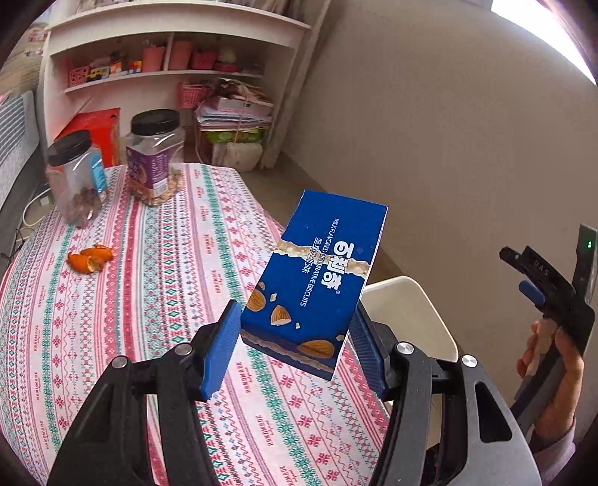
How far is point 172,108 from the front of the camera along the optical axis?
36.50 inches

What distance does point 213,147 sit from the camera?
0.896m

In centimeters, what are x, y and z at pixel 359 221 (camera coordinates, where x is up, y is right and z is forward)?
(1.4, 3.6, 12.2)

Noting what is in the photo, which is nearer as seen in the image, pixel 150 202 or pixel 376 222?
pixel 376 222

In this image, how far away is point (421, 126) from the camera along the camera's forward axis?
55.0 centimetres

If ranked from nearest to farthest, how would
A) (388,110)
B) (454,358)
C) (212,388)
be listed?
1. (212,388)
2. (454,358)
3. (388,110)

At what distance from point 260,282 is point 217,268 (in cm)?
23.5

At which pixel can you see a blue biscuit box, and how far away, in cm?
(317,276), 11.4 cm

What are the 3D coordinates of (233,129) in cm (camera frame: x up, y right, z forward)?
(49.0, -25.2, 84.2)

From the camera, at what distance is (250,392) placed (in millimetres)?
228

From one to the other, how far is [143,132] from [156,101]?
0.923 m

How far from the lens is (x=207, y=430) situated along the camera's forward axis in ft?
0.585

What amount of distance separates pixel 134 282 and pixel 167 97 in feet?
3.614

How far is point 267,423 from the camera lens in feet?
0.674

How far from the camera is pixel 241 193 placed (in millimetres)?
477

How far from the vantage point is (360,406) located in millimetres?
242

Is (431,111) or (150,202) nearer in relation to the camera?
(150,202)

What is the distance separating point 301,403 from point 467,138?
713mm
